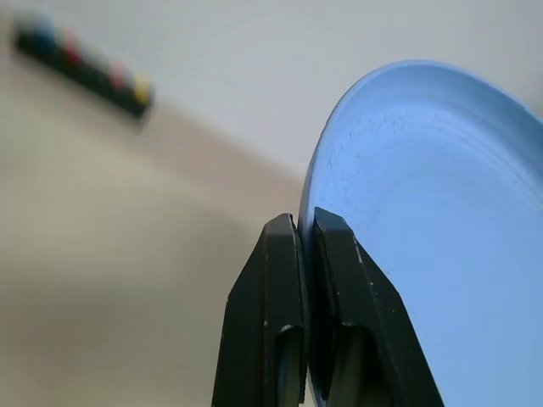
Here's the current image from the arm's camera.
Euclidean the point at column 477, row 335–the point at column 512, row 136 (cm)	11.3
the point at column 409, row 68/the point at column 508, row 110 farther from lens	point at column 508, row 110
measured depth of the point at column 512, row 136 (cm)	17.8
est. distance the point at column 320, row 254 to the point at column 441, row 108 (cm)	13.1
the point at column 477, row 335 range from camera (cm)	12.7
